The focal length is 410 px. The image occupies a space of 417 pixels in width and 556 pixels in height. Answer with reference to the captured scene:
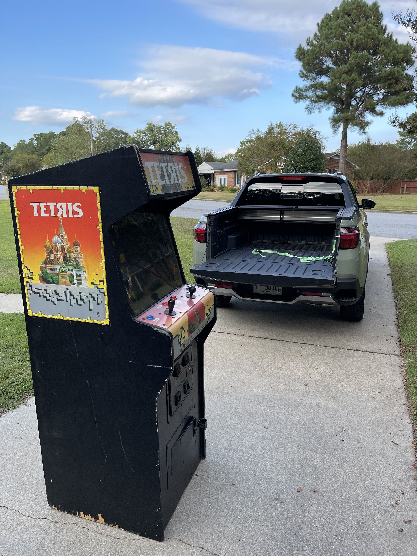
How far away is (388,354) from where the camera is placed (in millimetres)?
4371

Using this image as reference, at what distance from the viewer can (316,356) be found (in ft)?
14.3

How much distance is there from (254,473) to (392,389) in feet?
5.64

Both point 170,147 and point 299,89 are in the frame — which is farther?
point 170,147

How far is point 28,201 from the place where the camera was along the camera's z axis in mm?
1917

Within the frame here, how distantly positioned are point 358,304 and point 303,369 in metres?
1.60

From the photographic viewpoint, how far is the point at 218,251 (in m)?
5.52

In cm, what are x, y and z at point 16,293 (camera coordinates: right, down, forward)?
(-297, 23, 630)

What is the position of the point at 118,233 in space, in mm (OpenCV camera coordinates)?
(-435, -217, 1975)

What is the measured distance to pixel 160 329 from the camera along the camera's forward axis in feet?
6.01

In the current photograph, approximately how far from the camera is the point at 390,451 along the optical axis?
2.81 metres

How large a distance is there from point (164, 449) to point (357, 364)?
108 inches

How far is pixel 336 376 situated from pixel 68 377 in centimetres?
268

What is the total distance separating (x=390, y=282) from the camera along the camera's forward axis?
293 inches

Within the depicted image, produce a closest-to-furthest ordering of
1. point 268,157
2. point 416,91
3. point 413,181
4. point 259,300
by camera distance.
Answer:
point 259,300, point 416,91, point 268,157, point 413,181

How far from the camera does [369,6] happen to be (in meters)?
28.5

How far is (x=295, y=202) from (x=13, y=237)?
897 cm

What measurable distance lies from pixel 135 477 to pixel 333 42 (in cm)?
3382

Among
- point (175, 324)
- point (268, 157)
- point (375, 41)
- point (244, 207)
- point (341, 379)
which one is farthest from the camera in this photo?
point (268, 157)

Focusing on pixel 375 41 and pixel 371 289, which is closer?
pixel 371 289

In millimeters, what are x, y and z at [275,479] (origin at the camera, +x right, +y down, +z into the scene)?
(418, 1260, 2547)

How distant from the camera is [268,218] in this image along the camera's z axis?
598cm

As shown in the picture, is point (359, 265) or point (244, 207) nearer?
point (359, 265)
